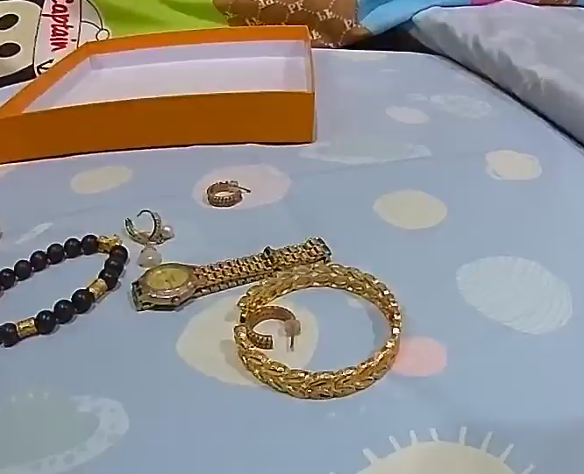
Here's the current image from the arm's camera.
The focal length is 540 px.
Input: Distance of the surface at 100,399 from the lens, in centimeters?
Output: 16 centimeters
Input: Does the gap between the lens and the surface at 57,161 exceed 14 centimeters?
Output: yep
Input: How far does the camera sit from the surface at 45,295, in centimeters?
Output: 20 centimeters
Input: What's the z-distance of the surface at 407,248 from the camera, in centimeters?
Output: 23 centimeters
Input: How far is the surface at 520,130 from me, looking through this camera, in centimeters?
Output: 35 centimeters
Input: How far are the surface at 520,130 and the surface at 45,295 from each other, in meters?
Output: 0.31 meters
